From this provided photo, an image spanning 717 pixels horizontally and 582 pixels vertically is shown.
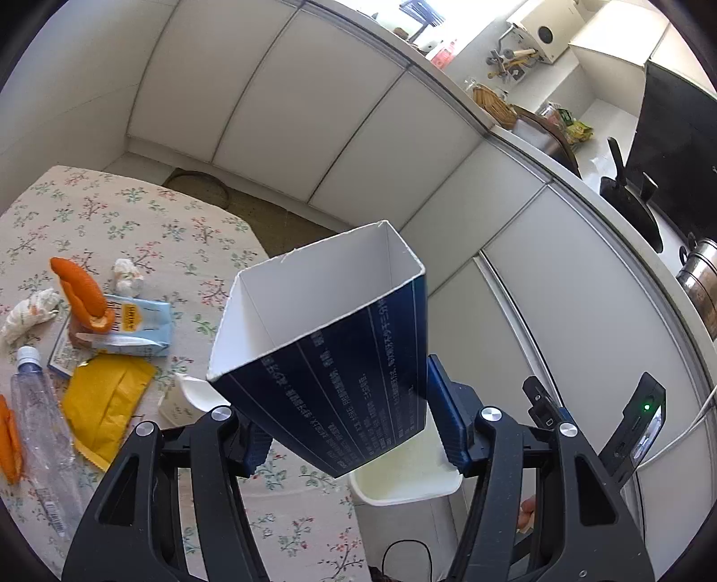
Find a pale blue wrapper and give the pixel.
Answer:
(139, 323)

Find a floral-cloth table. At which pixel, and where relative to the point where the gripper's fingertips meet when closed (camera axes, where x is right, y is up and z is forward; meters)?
[148, 224], offset (-0.302, 0.133, 0.174)

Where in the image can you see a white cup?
[188, 399]

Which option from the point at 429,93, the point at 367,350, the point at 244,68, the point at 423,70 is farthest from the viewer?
the point at 429,93

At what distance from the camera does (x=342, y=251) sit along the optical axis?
0.111 m

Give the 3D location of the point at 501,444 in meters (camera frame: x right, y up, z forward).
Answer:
(0.040, -0.042, 0.061)

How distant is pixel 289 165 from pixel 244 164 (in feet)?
0.531

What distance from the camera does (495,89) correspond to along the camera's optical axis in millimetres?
1074

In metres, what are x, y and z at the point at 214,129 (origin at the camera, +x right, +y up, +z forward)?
(-0.477, 0.543, 0.710)

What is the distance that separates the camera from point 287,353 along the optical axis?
64mm

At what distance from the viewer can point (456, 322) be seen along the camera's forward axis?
2.514ft

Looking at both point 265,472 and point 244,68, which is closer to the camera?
point 265,472

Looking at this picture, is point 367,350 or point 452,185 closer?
point 367,350

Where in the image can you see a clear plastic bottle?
[41, 430]

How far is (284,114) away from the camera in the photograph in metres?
0.728

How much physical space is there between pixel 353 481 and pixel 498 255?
67.5 centimetres

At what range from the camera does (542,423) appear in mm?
163

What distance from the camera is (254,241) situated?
438 millimetres

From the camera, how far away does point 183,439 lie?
0.209 ft

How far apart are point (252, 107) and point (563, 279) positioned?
1.003m

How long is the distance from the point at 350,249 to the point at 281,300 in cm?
3.5

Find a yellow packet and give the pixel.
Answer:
(105, 399)

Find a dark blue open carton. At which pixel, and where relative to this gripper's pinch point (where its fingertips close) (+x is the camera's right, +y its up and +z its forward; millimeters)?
(332,367), offset (-7, 14, -57)
